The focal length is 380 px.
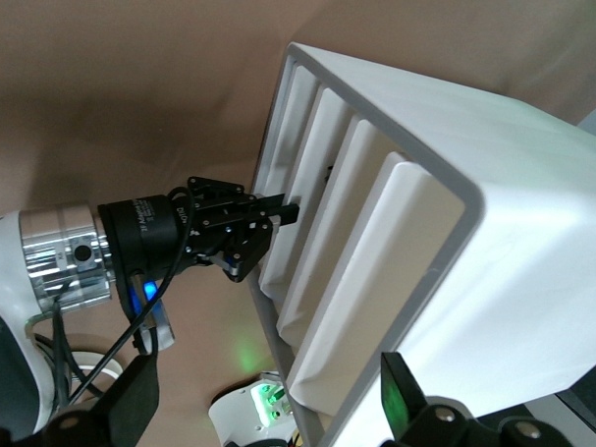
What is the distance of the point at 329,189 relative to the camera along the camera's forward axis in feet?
1.034

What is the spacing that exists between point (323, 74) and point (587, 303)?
0.880 ft

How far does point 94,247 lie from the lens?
10.51 inches

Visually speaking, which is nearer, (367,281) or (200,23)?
(367,281)

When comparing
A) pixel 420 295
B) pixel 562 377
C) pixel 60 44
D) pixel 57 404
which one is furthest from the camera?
pixel 562 377

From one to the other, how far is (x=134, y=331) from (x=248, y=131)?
246 millimetres

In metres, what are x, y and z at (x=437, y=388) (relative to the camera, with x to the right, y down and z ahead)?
(0.102, 0.120, 0.277)

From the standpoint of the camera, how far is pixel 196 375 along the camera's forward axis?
0.701 m

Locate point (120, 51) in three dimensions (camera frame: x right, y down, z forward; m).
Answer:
(-0.156, -0.151, 0.329)

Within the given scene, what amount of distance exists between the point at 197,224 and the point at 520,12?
45.2 cm

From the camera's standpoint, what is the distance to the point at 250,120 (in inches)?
16.37

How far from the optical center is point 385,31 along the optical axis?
405 millimetres

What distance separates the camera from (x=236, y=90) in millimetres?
390

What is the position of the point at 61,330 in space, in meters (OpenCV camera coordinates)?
(-0.167, 0.076, 0.264)

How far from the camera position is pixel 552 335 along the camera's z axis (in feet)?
0.973

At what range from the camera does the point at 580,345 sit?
1.122 feet

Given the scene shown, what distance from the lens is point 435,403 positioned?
4.49 inches

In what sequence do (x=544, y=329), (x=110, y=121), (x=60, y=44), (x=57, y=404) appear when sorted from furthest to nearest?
(x=110, y=121), (x=60, y=44), (x=544, y=329), (x=57, y=404)

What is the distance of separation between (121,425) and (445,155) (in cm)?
18.2

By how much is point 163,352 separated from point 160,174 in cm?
34.4

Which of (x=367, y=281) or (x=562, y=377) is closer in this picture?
(x=367, y=281)

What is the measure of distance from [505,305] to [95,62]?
371 millimetres

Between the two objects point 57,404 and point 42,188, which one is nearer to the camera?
point 57,404
